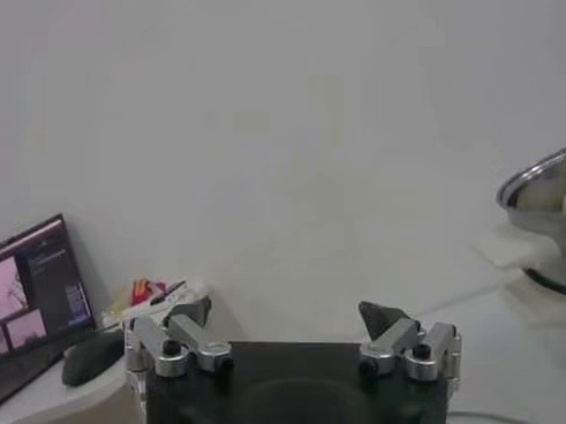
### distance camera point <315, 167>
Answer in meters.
0.674

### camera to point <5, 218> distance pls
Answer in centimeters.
80.6

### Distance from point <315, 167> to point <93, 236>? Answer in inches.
18.8

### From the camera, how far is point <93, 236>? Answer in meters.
0.773

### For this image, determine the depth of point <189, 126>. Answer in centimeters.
70.3

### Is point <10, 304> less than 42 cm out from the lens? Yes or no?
no

